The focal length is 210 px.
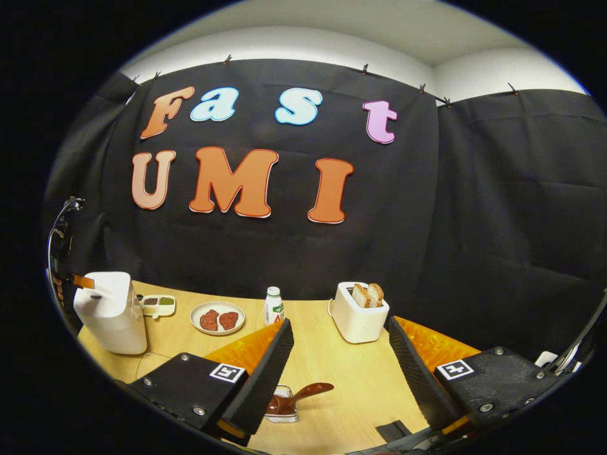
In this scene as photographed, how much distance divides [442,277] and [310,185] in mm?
733

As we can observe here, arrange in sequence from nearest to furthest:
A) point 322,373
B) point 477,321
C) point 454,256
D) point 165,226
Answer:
point 322,373 < point 477,321 < point 454,256 < point 165,226

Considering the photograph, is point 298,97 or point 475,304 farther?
point 298,97

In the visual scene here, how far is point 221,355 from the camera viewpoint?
86mm

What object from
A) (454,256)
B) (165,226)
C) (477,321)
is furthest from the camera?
(165,226)

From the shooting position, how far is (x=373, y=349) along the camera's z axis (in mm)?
467

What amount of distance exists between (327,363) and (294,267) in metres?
0.487

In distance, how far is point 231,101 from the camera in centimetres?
69.0

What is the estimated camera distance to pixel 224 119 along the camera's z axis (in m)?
0.705

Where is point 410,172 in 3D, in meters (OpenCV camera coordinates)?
(0.485, -0.298, 0.808)

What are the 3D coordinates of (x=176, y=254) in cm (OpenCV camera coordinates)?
(-60.5, 13.7, 80.2)

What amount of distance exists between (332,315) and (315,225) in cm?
40.4

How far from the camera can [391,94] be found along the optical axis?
2.402 feet

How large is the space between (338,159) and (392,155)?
0.850 ft

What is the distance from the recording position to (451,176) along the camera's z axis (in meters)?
0.726

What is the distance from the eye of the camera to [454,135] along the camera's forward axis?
2.273 ft

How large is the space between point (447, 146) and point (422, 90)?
431 millimetres

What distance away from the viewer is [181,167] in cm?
72.5

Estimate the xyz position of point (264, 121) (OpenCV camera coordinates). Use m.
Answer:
(-0.181, -0.496, 0.723)

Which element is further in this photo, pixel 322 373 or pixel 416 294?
pixel 416 294

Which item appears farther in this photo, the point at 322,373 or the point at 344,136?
the point at 344,136

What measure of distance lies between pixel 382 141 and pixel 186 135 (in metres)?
0.880

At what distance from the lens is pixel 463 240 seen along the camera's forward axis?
2.091ft
